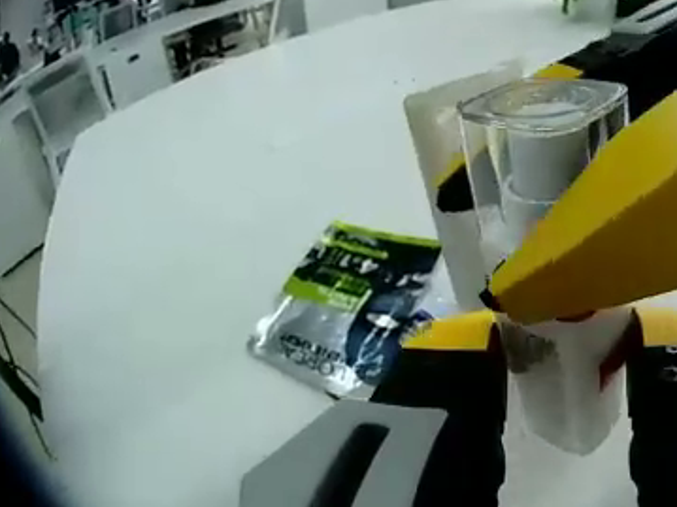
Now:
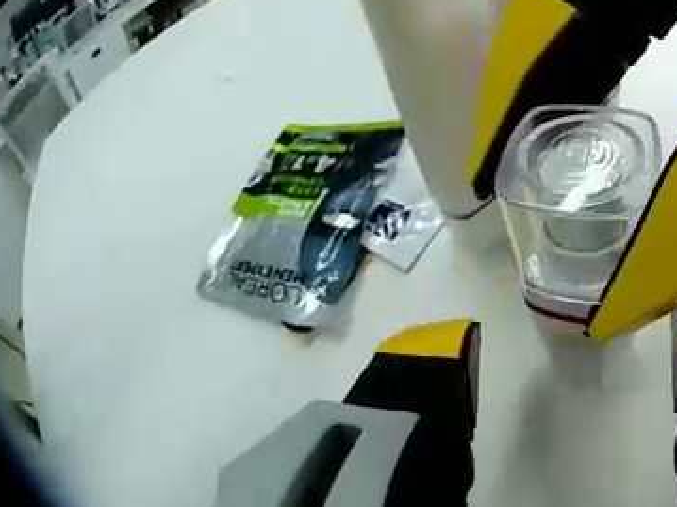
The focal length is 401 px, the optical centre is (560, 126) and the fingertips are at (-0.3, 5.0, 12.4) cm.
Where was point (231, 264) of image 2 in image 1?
[280, 334]
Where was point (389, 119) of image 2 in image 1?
[427, 237]
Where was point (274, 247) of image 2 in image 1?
[322, 331]
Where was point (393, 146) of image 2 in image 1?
[429, 262]
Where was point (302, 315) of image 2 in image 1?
[346, 390]
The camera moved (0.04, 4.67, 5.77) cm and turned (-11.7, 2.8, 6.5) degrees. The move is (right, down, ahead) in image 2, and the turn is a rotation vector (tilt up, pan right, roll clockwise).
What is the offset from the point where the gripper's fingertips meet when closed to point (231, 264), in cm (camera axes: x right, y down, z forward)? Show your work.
Same point in image 1: (280, 334)
Lens distortion: too large to triangulate
Estimated depth ≈ 16.7 cm
Right of the camera ≈ -19.7 cm
Down from the camera ≈ 8.2 cm
Offset = (right, down, depth) - fingertips = (-19.7, 8.2, 16.7) - (-0.3, 5.0, 12.4) = (-19.4, 3.2, 4.3) cm
Would closing now pinch that exact spot? no
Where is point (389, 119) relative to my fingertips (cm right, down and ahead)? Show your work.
Same point in image 1: (427, 237)
Lens distortion: too large to triangulate
Estimated depth ≈ 27.6 cm
Right of the camera ≈ -12.6 cm
Down from the camera ≈ -0.5 cm
Offset = (right, down, depth) - fingertips = (-12.6, -0.5, 27.6) - (-0.3, 5.0, 12.4) = (-12.3, -5.5, 15.2) cm
Would closing now pinch that exact spot? no
